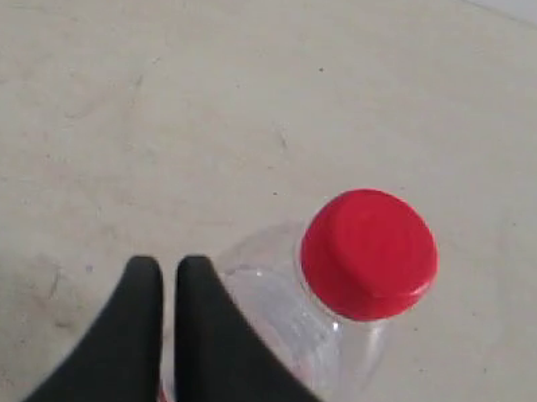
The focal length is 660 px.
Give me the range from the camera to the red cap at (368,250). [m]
0.176 m
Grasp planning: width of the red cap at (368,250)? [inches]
1.3 in
